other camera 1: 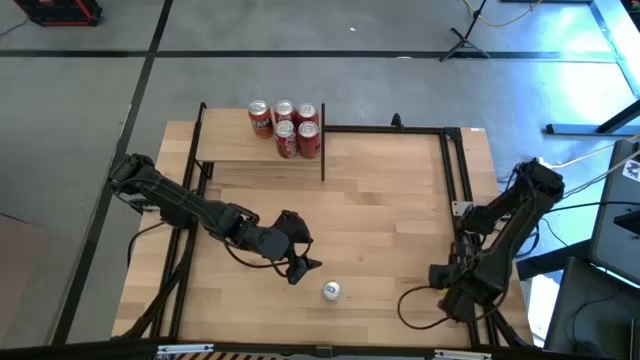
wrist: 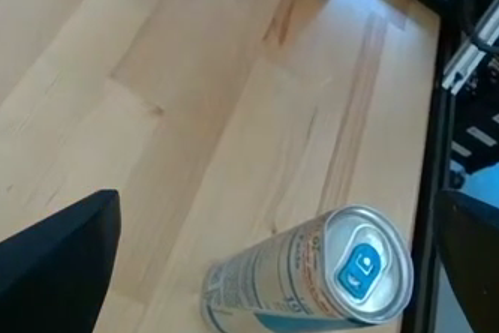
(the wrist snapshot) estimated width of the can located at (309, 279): 5 cm
